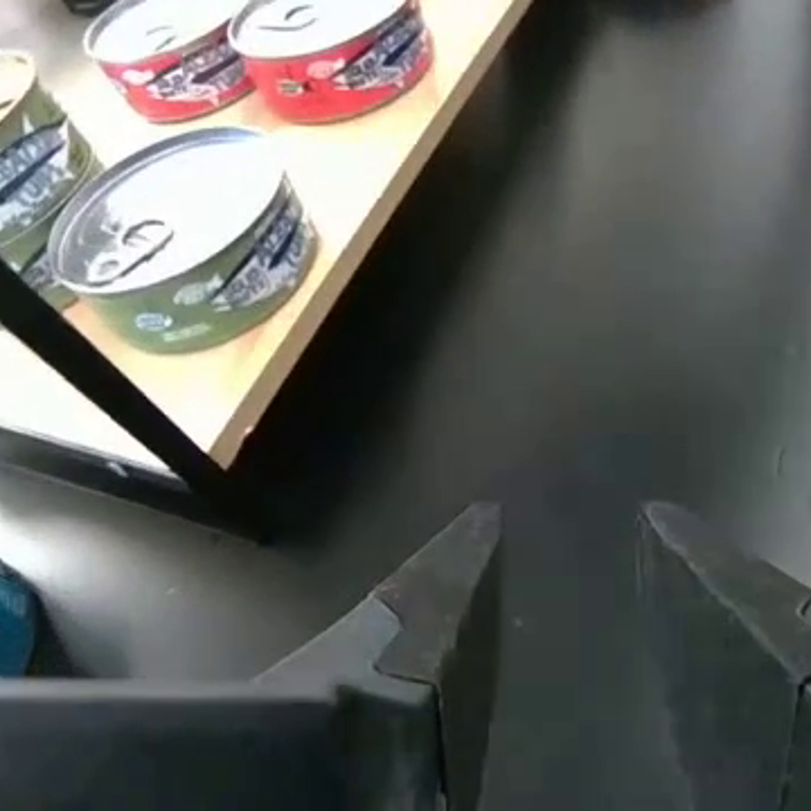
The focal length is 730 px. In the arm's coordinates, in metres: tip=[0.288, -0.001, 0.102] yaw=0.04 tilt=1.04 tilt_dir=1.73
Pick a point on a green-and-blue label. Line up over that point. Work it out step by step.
Green-and-blue label: at (262, 264)
Spot straight below the gripper: (637, 738)
Offset right in the image ≈ -0.106 m
Offset up in the image ≈ 0.139 m
Image right, in the arm's axes = (cos(yaw), sin(yaw)) = (cos(0.04), sin(0.04)) = (0.999, 0.040)
Image up, in the arm's axes = (-sin(yaw), cos(yaw)) = (-0.040, 0.999)
Move = offset right · image right + offset up · image up = -0.106 · (0.999, 0.040) + 0.139 · (-0.040, 0.999) = (-0.111, 0.135) m
Goal = tip + move = (0.288, -0.001) + (-0.111, 0.135) = (0.177, 0.134) m
Distance to move = √((-0.111)² + 0.135²) = 0.175 m
Lined up already (within 0.02 m)? 0.175 ≥ 0.02, so no
